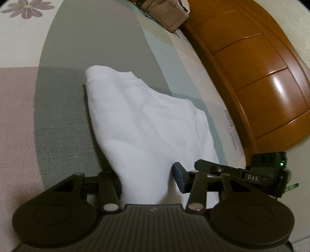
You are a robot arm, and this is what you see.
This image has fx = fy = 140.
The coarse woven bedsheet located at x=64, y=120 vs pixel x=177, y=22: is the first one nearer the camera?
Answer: yes
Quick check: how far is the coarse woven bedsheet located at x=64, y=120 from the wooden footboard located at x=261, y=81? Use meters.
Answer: 0.795
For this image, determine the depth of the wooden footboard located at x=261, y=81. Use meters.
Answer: 0.542
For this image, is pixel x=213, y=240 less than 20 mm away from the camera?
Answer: no
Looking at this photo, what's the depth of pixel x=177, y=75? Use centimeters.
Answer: 35.9
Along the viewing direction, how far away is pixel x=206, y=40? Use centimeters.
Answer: 70.4
